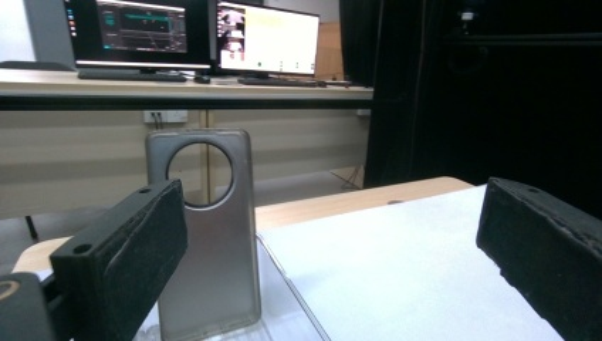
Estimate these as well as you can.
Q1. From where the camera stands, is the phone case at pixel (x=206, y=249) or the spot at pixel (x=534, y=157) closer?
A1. the phone case at pixel (x=206, y=249)

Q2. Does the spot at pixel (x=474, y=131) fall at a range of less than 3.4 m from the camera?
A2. yes

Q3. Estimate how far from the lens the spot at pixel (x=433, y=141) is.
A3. 1602 mm

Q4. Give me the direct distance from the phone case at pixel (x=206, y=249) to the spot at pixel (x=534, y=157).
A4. 1389 mm

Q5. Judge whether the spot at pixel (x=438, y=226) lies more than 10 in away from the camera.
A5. yes

